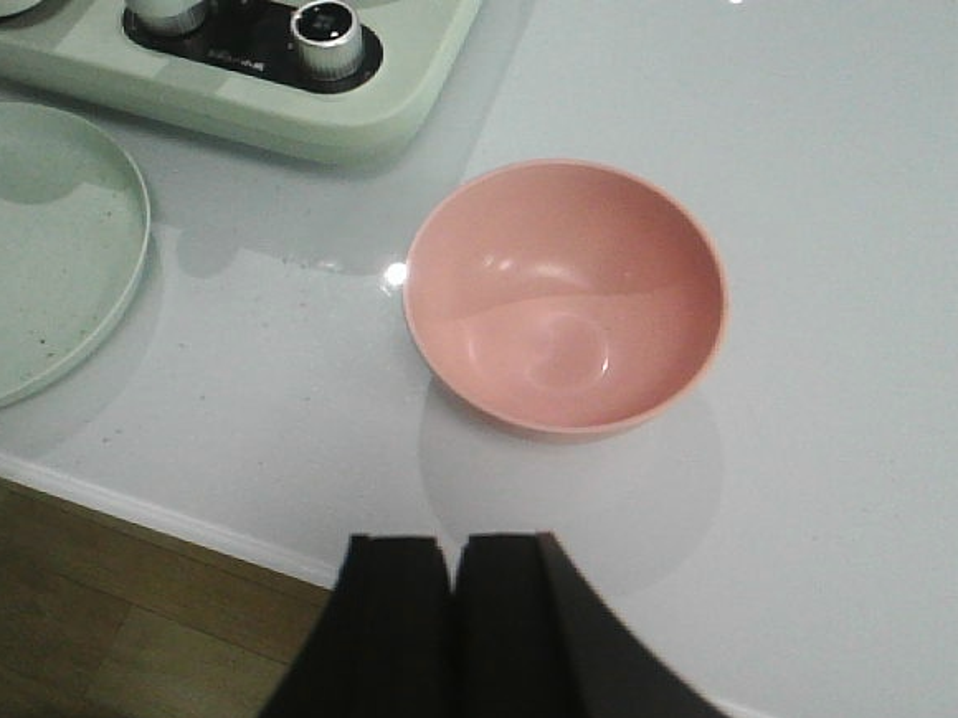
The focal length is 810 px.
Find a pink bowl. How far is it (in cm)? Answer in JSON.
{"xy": [565, 296], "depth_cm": 39.1}
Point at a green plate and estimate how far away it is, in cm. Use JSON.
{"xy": [30, 198], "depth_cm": 42.7}
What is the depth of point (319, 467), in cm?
36.5
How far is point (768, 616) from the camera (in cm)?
33.3
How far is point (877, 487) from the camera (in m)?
0.357
